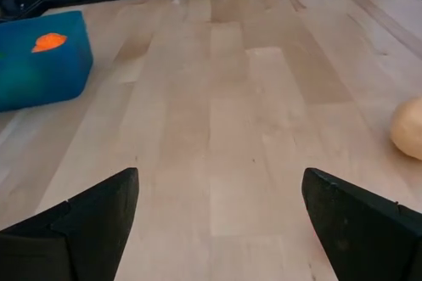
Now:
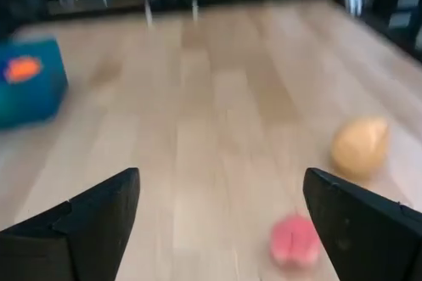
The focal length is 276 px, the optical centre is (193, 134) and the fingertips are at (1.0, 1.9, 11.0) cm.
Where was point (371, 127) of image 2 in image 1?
out of view
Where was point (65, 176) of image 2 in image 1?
[92, 156]
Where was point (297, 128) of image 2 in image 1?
[347, 107]
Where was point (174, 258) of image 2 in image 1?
[212, 245]
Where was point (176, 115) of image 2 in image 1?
[207, 93]
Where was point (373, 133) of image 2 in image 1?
out of view
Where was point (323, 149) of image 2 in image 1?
[380, 131]
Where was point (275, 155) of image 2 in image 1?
[322, 137]
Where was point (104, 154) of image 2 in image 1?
[132, 134]
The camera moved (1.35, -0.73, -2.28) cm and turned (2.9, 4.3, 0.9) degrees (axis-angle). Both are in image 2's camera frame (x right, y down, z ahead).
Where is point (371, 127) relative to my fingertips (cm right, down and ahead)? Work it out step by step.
Match in image 1: out of view, so can't triangulate
Depth ≈ 22.8 cm
Right of the camera ≈ 14.9 cm
Down from the camera ≈ -0.6 cm
Offset = (right, down, depth) - fingertips = (14.9, -0.6, 22.8) - (1.0, 1.9, 11.0) = (13.9, -2.5, 11.8) cm
Between the fingers? no
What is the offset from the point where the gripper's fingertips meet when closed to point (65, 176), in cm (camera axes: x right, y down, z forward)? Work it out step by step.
Match in image 1: (92, 156)
Lens distortion: small
With the camera's turn undone = (92, 156) rotated by (-2.9, -4.3, -0.9) degrees = (68, 173)
Shift in x = 68 - 65 = 3 px, too small to triangulate
Depth ≈ 27.3 cm
Right of the camera = (x - centre x) × depth / focal length = (65 - 193) × 27.3 / 276 = -12.7 cm
Down from the camera = (y - centre y) × depth / focal length = (176 - 134) × 27.3 / 276 = 4.2 cm
Offset = (right, down, depth) - fingertips = (-12.7, 4.2, 27.3) - (1.0, 1.9, 11.0) = (-13.7, 2.3, 16.3) cm
Between the fingers? no
